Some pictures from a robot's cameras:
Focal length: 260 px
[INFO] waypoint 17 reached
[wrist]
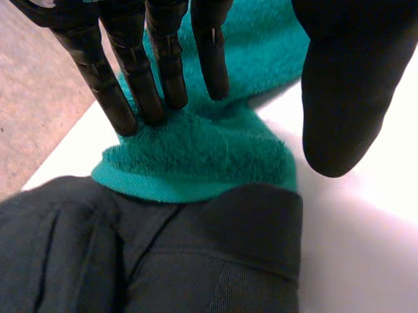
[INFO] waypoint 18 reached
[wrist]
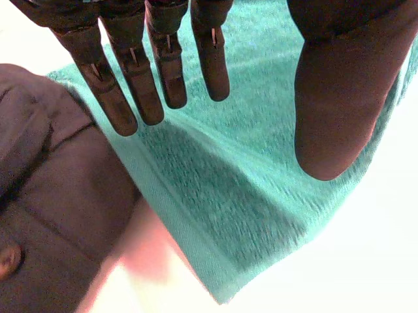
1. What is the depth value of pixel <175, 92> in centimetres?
about 14.5 centimetres
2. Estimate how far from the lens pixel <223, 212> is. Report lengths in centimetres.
about 15.8 centimetres
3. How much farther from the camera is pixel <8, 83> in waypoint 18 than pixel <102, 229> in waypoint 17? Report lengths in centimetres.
6.1 centimetres
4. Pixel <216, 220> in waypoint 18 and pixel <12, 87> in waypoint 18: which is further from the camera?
pixel <12, 87> in waypoint 18
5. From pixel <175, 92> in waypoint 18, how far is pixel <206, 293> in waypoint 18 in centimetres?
about 11.4 centimetres
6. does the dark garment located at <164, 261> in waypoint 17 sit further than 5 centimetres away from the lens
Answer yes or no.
yes
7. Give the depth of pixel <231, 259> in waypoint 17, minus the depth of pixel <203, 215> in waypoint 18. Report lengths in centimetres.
-5.8 centimetres
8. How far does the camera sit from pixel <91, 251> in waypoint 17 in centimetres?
about 12.0 centimetres
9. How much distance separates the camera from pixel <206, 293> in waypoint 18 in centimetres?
about 14.3 centimetres
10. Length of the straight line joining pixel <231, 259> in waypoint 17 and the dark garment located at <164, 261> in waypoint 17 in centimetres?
about 3.3 centimetres
